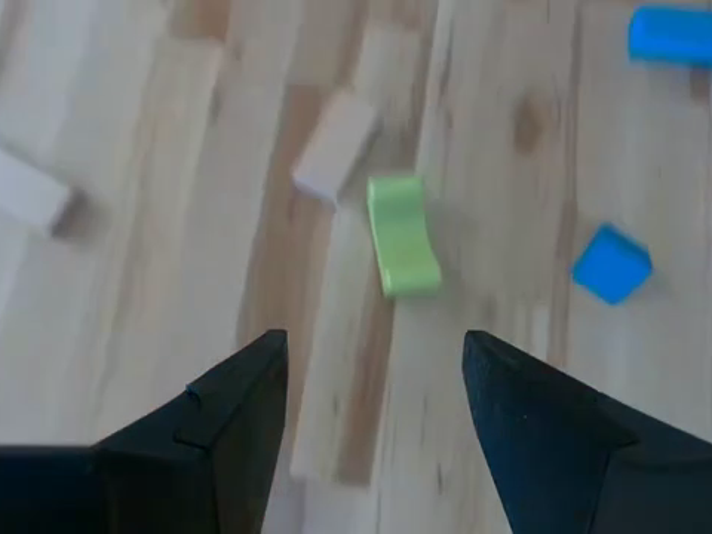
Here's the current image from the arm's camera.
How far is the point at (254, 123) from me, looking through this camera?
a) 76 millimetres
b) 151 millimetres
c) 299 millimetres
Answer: c
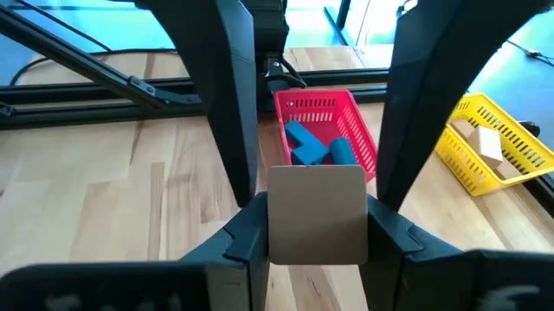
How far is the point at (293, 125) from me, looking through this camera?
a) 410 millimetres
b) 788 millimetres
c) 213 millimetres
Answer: a
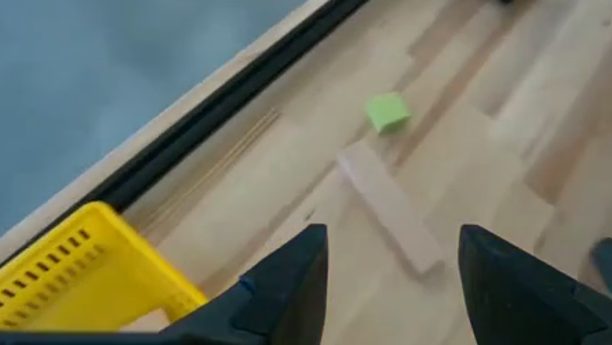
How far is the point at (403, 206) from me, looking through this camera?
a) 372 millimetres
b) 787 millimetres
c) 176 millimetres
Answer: a
